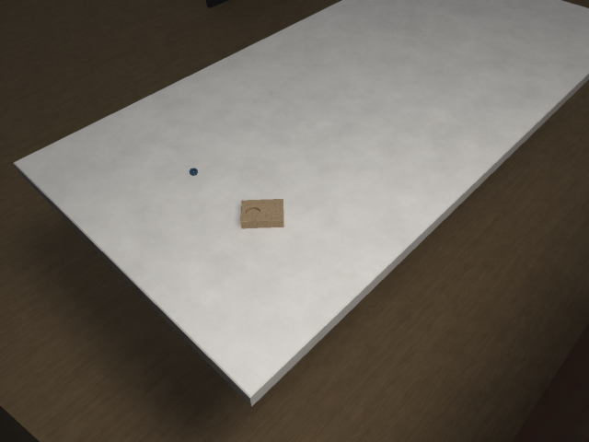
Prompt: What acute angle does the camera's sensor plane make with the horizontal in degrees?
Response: 43°

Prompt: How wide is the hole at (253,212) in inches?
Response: 1.0 inches

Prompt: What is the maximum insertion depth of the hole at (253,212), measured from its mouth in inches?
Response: 0.2 inches

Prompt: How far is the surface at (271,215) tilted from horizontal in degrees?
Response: 2°

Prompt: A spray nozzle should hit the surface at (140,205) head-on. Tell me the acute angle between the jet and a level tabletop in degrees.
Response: 90°

